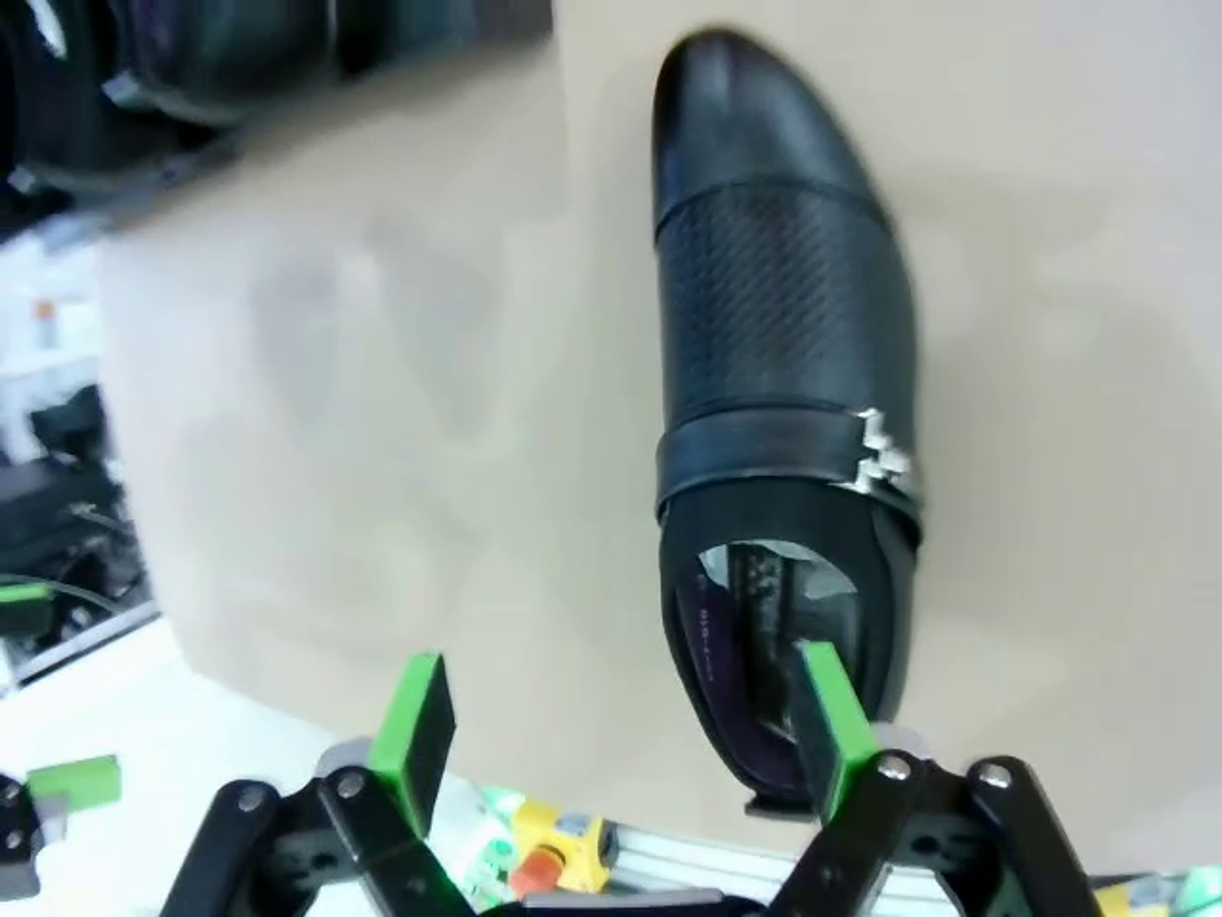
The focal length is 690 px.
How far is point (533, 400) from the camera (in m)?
0.312
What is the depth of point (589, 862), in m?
0.518
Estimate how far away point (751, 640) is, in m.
0.217
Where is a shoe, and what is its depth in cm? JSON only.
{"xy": [787, 449], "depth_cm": 18.5}
